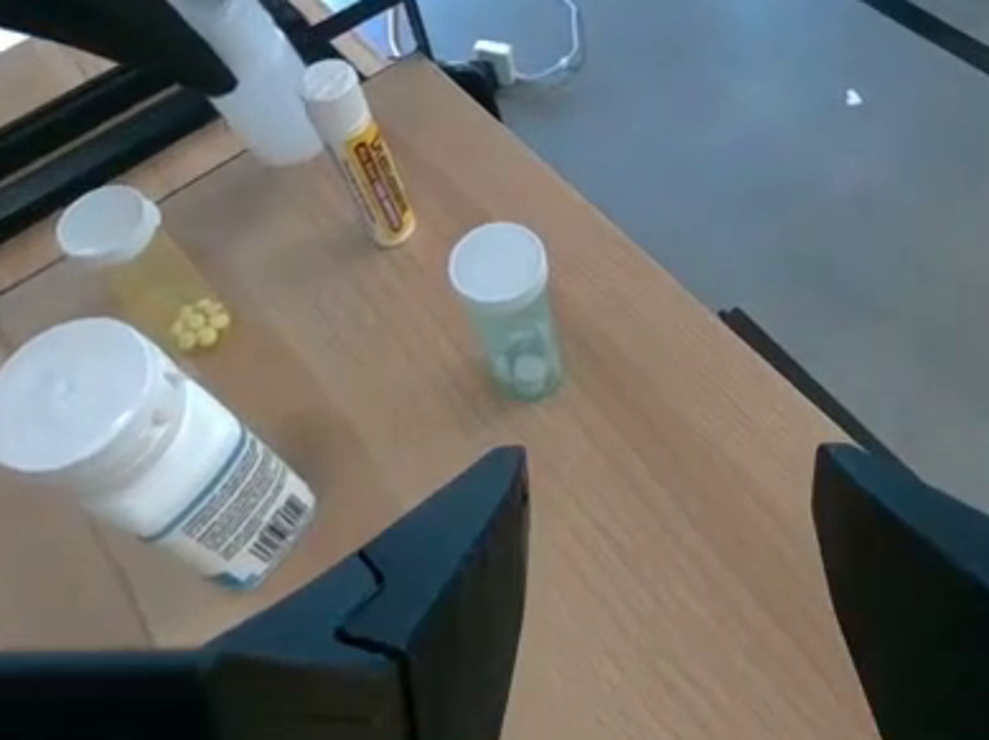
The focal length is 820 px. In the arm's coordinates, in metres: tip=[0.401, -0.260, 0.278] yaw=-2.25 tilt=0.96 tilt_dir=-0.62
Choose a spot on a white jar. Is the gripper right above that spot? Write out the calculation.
White jar: at (100, 423)
Spot straight below the gripper: (687, 686)
Offset right in the picture ≈ -0.126 m
Offset up in the picture ≈ 0.037 m
Picture right, in the arm's axes = (cos(yaw), sin(yaw)) = (cos(-2.25), sin(-2.25)) = (-0.628, -0.778)
Picture up, in the arm's axes = (-sin(yaw), cos(yaw)) = (0.778, -0.628)
Move = offset right × picture right + offset up × picture up = -0.126 × (-0.628, -0.778) + 0.037 × (0.778, -0.628) = (0.108, 0.075) m
Goal = tip + move = (0.401, -0.260) + (0.108, 0.075) = (0.509, -0.185) m
Length of the move = √(0.108² + 0.075²) = 0.131 m
Lined up (within 0.02 m)? 0.131 ≥ 0.02, so no
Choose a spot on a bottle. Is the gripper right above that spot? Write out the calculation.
Bottle: at (331, 92)
Spot straight below the gripper: (687, 686)
Offset right in the picture ≈ -0.098 m
Offset up in the picture ≈ 0.152 m
Picture right, in the arm's axes = (cos(yaw), sin(yaw)) = (cos(-2.25), sin(-2.25)) = (-0.628, -0.778)
Picture up, in the arm's axes = (-sin(yaw), cos(yaw)) = (0.778, -0.628)
Move = offset right × picture right + offset up × picture up = -0.098 × (-0.628, -0.778) + 0.152 × (0.778, -0.628) = (0.180, -0.019) m
Goal = tip + move = (0.401, -0.260) + (0.180, -0.019) = (0.581, -0.279) m
Length of the move = √(0.180² + (-0.019)²) = 0.181 m
Lined up (within 0.02 m)? 0.181 ≥ 0.02, so no
